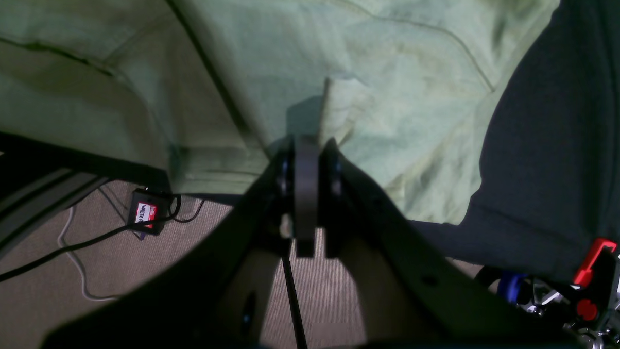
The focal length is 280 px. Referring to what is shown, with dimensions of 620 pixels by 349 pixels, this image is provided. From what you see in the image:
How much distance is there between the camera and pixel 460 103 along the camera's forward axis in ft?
0.649

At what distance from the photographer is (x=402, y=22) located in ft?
0.551

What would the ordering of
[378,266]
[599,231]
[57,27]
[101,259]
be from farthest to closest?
1. [101,259]
2. [599,231]
3. [57,27]
4. [378,266]

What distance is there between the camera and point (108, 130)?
0.163 metres

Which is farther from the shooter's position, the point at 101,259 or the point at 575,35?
the point at 101,259

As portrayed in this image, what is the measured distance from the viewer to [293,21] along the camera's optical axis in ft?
0.503

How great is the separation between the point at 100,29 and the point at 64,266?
1.179 meters

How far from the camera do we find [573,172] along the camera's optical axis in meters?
0.245

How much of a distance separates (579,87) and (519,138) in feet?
0.199

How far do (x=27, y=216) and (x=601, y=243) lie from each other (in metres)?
0.488

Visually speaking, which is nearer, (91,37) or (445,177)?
(91,37)

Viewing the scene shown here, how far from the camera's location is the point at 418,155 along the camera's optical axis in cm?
19.6

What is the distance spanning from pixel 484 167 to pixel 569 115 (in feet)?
0.268

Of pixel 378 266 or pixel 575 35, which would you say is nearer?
pixel 378 266

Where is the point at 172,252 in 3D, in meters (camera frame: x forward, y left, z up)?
(1.001, 0.485, -0.278)

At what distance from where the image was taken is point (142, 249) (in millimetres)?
979

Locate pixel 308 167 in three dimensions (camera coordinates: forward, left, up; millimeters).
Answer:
(94, 0, 2)

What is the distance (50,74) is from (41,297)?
1.272 meters

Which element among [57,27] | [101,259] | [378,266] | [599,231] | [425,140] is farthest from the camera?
[101,259]

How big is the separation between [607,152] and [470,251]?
147 mm

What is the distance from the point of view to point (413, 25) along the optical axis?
0.169m

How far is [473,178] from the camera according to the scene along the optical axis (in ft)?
0.722

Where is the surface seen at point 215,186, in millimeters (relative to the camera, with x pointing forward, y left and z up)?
(180, 60, -8)
